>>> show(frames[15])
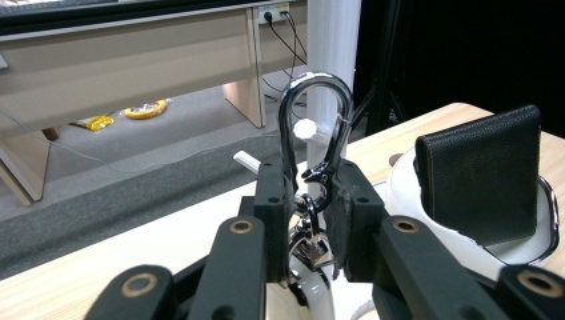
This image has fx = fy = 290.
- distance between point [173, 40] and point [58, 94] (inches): 20.4
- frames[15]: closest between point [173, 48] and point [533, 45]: point [533, 45]
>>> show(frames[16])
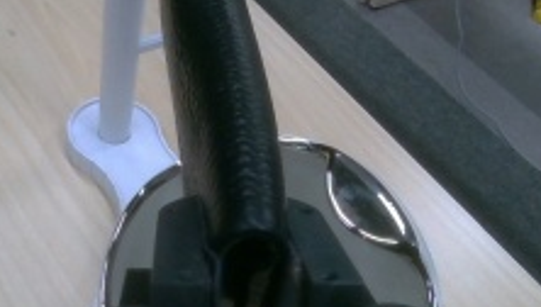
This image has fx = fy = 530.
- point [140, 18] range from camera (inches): 10.1
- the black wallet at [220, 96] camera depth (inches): 3.6
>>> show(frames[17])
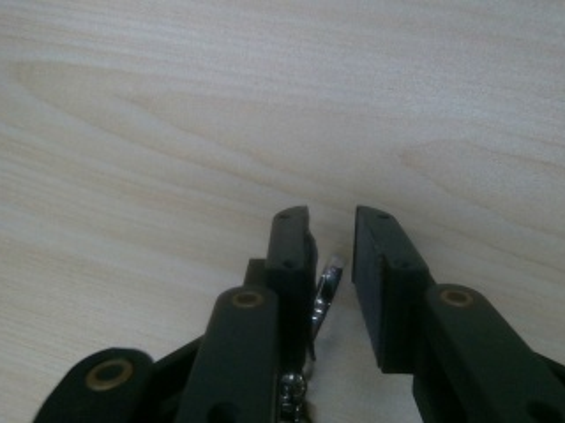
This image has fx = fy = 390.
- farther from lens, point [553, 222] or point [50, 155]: point [50, 155]
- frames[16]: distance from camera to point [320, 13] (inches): 66.9
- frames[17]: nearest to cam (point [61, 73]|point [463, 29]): point [463, 29]
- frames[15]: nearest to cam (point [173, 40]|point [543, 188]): point [543, 188]
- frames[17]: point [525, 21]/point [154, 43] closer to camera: point [525, 21]
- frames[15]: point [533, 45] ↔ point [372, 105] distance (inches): 25.0
